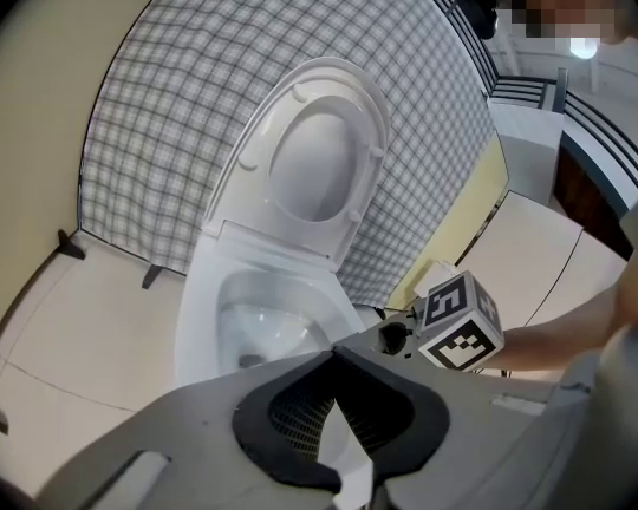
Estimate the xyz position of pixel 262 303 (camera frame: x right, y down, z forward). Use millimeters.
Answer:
(-142, 124, 432)

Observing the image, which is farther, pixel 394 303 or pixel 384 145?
pixel 394 303

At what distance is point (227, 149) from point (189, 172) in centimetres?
15.9

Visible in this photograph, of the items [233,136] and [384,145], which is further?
[233,136]

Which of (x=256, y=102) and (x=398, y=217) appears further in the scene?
(x=398, y=217)

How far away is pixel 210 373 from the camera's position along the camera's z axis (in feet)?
0.500

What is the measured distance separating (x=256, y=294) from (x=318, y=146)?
1.325 feet

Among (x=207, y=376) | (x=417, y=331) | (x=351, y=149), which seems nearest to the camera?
(x=207, y=376)

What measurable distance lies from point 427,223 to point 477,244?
103.5 cm

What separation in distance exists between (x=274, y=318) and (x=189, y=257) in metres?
0.495

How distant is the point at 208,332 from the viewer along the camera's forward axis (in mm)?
193

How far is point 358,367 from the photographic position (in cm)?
7.4

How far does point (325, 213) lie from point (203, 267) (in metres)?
0.328

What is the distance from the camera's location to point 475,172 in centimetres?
96.0

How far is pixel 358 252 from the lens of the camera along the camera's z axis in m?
0.950

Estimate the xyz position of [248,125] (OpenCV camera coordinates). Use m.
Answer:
(-0.142, -0.261, 0.301)

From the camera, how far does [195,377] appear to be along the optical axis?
0.456 feet

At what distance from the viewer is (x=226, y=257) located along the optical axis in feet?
1.109

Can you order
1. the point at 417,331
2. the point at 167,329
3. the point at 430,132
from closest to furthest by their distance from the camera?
1. the point at 417,331
2. the point at 167,329
3. the point at 430,132

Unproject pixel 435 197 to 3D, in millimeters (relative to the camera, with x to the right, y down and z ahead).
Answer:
(708, -352, 944)

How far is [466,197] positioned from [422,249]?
0.526m

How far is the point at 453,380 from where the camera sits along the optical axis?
5.1cm

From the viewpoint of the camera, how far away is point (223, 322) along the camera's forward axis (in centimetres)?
36.0
